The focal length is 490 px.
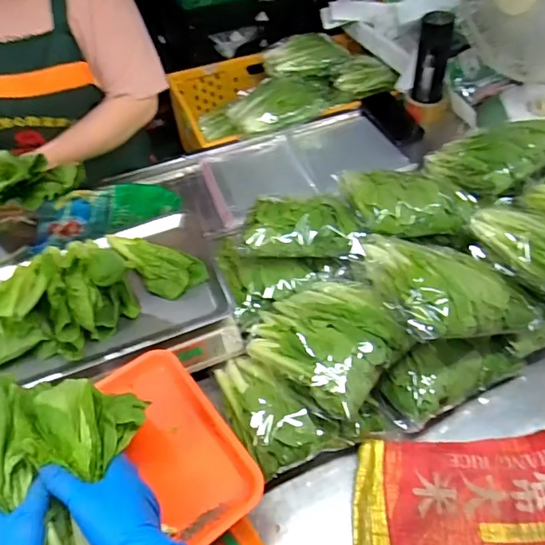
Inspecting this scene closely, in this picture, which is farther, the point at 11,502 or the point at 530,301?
the point at 530,301

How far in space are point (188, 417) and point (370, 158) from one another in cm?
73.7

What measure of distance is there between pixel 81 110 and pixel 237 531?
75.6 cm

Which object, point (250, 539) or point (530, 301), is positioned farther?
point (530, 301)

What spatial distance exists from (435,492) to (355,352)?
0.195 m

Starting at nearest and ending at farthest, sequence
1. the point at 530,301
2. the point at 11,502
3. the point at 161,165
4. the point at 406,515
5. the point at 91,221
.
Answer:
the point at 11,502
the point at 406,515
the point at 530,301
the point at 91,221
the point at 161,165

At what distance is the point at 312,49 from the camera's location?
51.42 inches

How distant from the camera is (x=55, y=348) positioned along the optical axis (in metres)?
0.649

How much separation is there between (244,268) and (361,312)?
0.221 metres

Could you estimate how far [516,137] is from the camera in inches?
32.54

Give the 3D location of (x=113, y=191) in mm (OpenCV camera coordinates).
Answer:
(-342, -174, 1055)

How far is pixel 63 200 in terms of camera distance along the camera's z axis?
40.53 inches

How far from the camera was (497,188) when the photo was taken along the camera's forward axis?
2.559 feet

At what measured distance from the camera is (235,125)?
1.257 meters

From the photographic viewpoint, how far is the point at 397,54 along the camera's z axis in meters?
1.393

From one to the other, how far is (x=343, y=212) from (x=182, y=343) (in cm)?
31.8

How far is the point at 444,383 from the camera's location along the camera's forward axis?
634 millimetres

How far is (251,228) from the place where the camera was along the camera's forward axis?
0.757 metres

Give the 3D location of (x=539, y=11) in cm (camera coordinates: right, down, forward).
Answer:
(49.1, -47.9, 90.5)

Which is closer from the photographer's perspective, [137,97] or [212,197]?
[137,97]

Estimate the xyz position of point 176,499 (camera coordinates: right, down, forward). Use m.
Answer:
(-0.101, 0.239, 0.517)

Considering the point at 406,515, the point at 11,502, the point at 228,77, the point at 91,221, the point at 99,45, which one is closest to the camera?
the point at 11,502

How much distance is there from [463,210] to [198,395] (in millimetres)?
489
